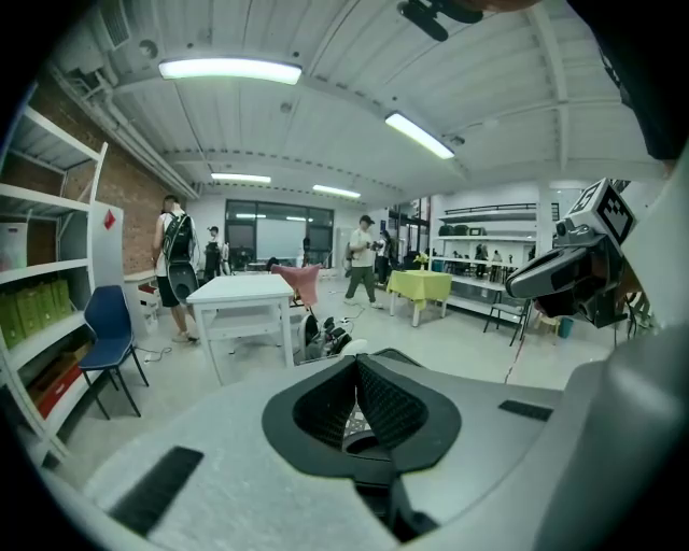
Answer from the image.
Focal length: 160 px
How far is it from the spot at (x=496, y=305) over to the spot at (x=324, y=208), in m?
Approximately 5.19 metres.
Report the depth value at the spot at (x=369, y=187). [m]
The camera is 3.86 metres from the spot at (x=369, y=187).
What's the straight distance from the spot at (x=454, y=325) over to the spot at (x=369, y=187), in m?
Around 3.63 metres.
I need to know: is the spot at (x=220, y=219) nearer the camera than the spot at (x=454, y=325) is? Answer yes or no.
no
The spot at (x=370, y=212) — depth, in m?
I'd say 5.86 metres.
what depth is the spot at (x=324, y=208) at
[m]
Looks like 5.18 metres.
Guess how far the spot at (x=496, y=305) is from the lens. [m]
Its depth is about 1.79 metres.
